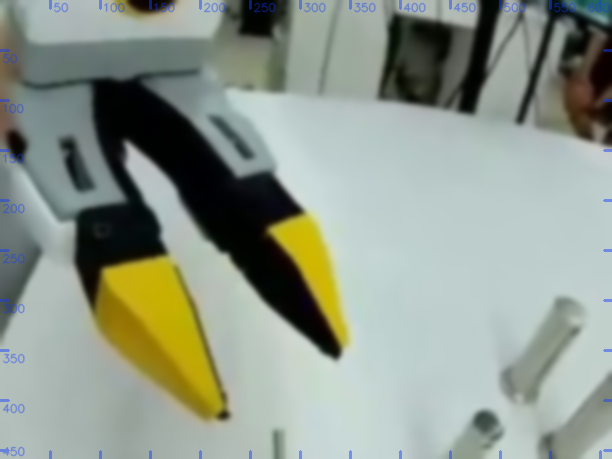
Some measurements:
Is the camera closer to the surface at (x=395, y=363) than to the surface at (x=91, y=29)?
Nope.
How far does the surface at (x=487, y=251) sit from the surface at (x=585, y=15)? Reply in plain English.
It comes to 161.9 centimeters.
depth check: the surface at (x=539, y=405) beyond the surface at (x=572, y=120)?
Nope.
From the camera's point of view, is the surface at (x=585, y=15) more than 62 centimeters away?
Yep.
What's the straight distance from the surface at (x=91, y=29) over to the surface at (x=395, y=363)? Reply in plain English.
It's about 21.4 centimeters.
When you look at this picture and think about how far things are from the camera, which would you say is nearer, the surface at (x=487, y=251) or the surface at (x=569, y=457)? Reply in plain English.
The surface at (x=569, y=457) is closest.
